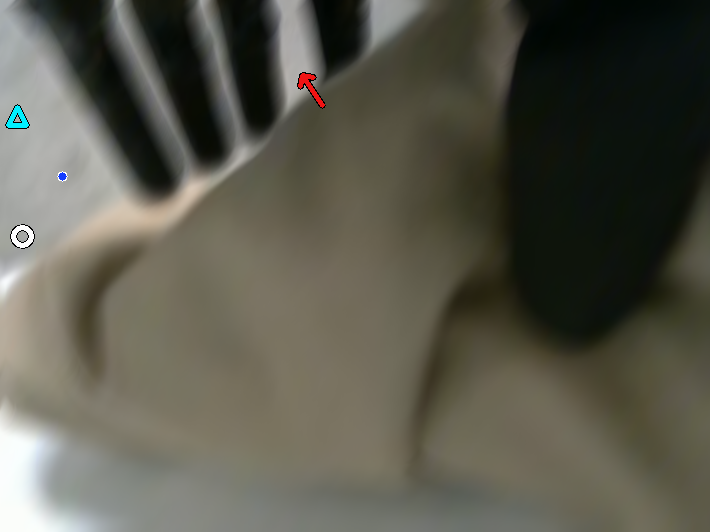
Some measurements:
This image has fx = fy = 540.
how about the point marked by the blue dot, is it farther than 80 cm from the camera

no

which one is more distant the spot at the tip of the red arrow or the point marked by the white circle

the spot at the tip of the red arrow

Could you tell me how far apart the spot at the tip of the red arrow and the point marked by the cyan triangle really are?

42.7 cm

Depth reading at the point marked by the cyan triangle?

53.0 cm

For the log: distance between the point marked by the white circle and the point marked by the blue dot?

7.6 cm

